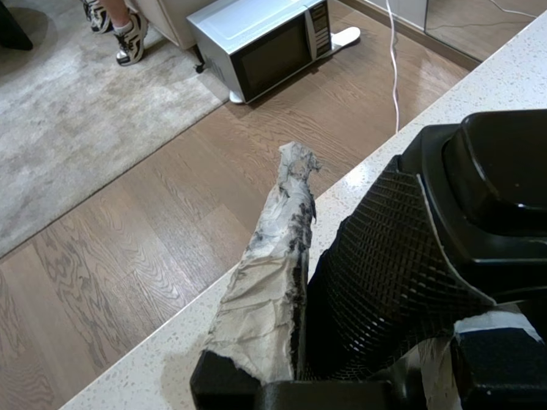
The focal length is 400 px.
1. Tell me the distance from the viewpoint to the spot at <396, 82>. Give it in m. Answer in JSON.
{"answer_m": 1.684}
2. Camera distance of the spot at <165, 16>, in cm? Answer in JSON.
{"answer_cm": 174.6}
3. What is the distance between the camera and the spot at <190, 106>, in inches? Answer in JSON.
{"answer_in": 74.9}
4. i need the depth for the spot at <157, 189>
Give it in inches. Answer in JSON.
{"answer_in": 66.0}
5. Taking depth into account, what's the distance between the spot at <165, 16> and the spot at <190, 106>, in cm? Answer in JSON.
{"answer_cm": 38.5}
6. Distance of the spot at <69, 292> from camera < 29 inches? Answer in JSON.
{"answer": false}
